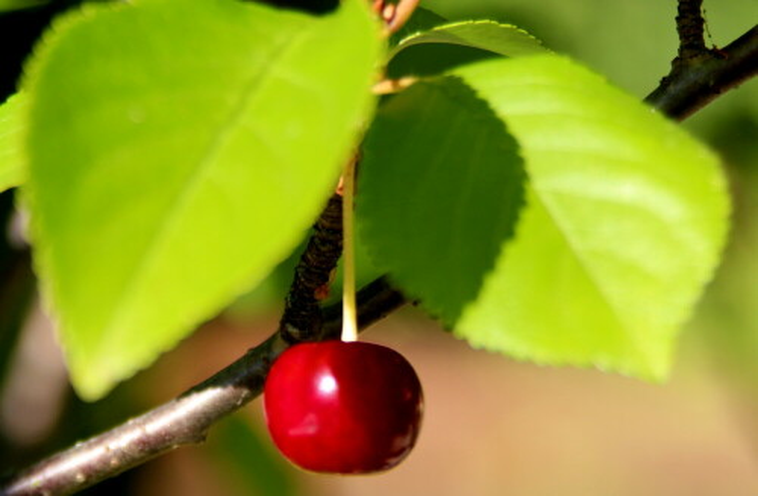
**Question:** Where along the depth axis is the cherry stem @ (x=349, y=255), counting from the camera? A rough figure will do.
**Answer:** 202 mm.

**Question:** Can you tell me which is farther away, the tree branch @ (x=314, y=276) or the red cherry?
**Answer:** The tree branch.

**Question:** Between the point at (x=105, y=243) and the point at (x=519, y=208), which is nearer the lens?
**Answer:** The point at (x=105, y=243).

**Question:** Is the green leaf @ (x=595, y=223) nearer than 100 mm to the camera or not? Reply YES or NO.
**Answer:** NO.

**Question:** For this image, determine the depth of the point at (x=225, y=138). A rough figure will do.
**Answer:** 155 mm.

